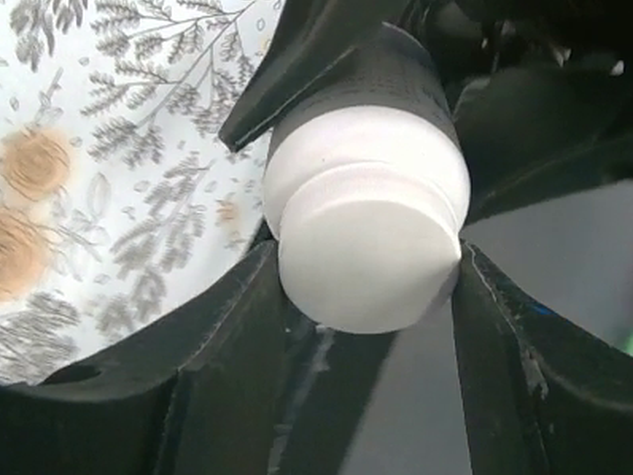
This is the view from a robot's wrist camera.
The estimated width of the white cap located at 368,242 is 3.7 cm.
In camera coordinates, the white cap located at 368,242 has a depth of 12.7 cm.
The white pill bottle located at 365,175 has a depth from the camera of 12.6 cm.
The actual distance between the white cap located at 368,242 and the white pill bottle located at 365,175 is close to 1.4 cm.
